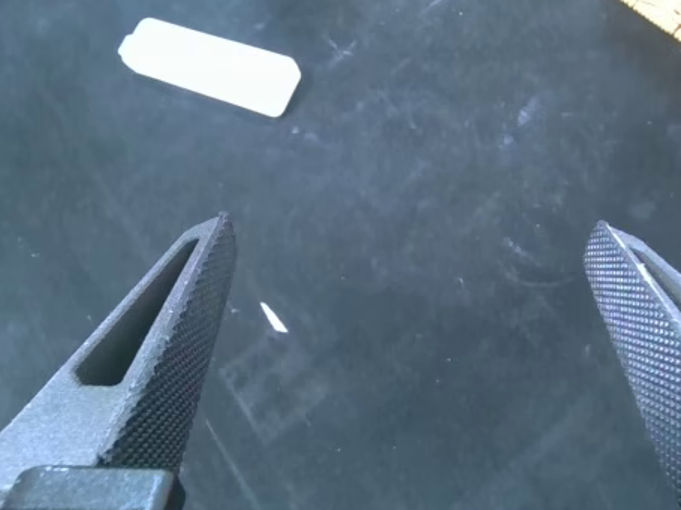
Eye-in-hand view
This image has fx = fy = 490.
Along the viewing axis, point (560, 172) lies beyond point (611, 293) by 139mm.
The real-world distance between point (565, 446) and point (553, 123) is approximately 168mm.
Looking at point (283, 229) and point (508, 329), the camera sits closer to point (508, 329).
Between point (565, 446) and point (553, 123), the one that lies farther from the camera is point (553, 123).
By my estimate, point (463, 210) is 262mm from the camera.
